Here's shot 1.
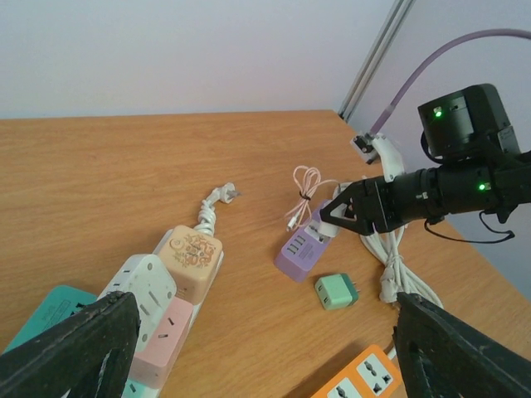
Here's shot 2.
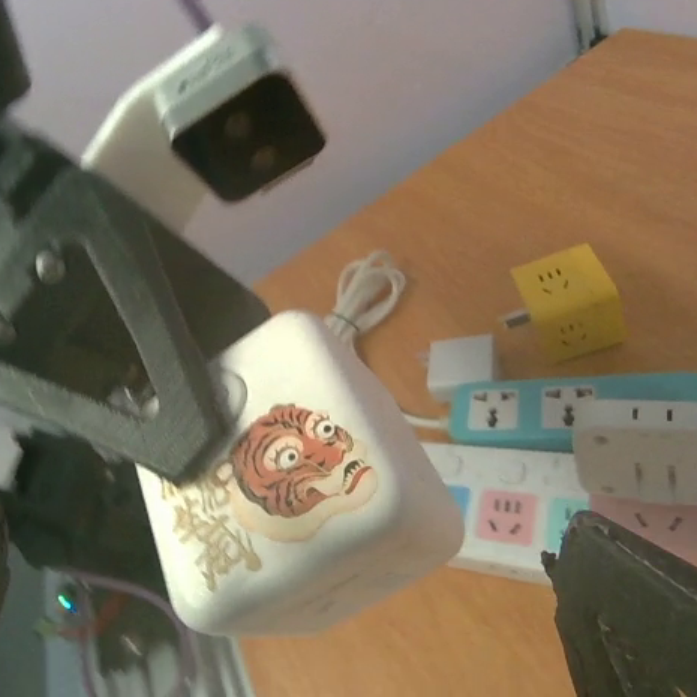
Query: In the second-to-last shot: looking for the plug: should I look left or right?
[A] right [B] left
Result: B
